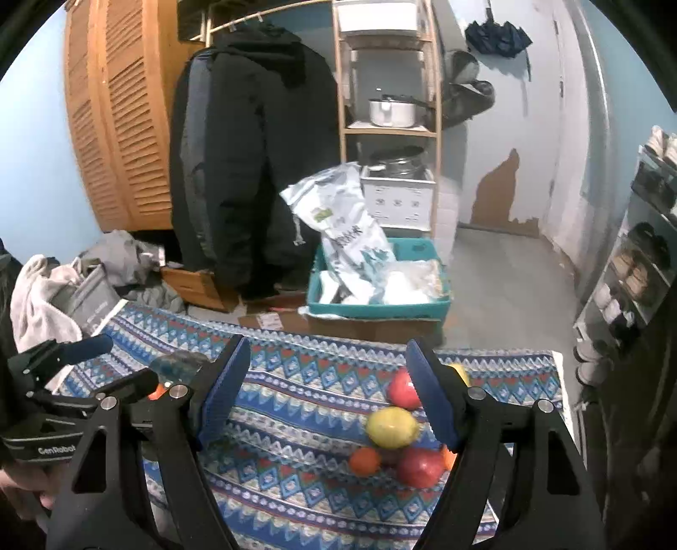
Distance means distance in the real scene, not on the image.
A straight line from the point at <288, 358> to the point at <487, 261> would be 127.4 cm long.
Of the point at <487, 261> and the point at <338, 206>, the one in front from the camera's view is the point at <338, 206>.
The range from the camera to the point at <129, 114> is 58.4 cm.
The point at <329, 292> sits 68.8 cm from the camera.
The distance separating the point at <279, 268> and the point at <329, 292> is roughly 24.7 cm.
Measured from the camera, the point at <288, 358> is 45.8 cm away.
